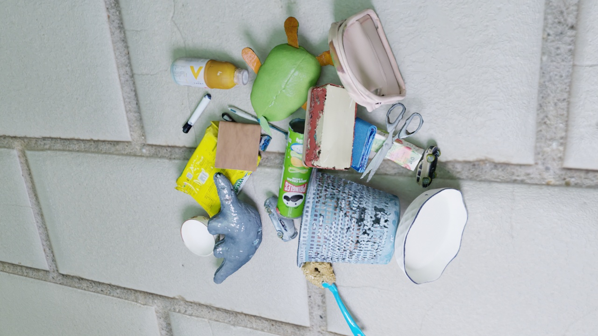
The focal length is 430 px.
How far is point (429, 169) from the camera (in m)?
0.88
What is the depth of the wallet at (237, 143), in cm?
101.0
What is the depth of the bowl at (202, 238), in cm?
116.8
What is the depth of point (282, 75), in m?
0.89
